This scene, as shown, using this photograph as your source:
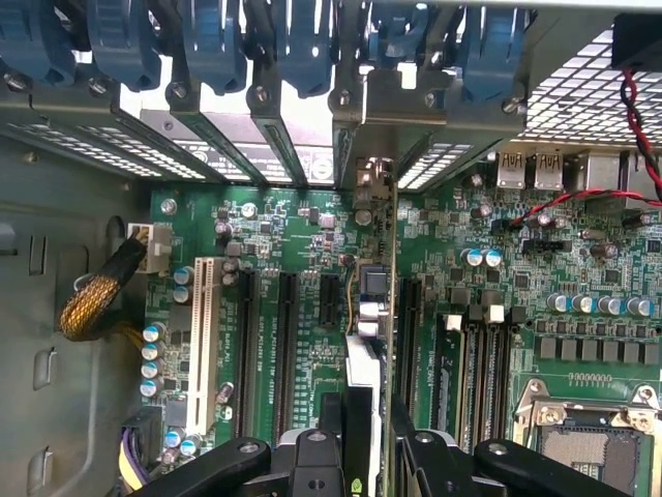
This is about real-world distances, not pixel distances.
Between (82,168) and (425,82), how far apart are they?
0.14 metres

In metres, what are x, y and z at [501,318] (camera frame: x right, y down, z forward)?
(0.080, 0.030, 0.190)

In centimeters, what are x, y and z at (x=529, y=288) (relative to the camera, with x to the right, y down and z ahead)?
(10.2, 1.8, 20.7)

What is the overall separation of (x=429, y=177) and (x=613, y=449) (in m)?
0.17

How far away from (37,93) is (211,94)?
0.04 m

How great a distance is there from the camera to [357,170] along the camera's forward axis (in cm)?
15.5

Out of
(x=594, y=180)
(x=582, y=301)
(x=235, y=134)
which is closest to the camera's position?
(x=235, y=134)

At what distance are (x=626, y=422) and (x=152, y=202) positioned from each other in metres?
0.27

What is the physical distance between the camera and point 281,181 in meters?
0.20

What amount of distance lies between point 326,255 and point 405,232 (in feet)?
0.14

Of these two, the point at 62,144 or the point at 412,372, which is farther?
the point at 412,372

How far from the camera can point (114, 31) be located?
3.34 inches

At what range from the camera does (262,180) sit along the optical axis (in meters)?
0.20

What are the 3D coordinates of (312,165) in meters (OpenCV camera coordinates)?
(-0.009, -0.044, 0.204)

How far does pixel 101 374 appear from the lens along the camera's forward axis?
0.19 m

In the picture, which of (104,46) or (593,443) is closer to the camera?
(104,46)

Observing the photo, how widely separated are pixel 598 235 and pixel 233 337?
19.5cm

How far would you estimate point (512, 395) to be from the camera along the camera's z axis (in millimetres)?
207

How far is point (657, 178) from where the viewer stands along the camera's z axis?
9.7cm

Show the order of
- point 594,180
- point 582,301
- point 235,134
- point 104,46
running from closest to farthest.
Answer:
point 104,46, point 235,134, point 594,180, point 582,301

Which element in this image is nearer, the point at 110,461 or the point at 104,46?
the point at 104,46

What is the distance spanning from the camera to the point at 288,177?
19.2cm

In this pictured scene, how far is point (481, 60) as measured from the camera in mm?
85
